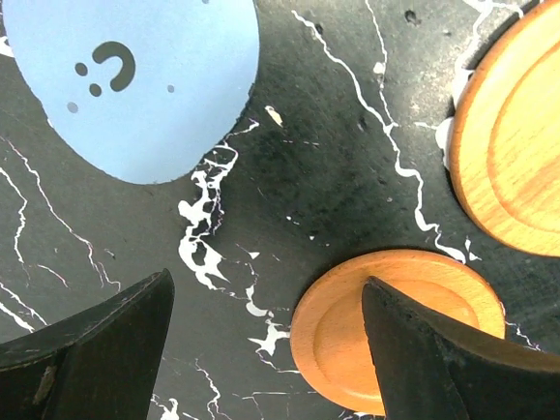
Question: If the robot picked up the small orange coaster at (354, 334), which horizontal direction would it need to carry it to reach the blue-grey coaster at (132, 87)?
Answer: left

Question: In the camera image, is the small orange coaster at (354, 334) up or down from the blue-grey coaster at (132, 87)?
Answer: down

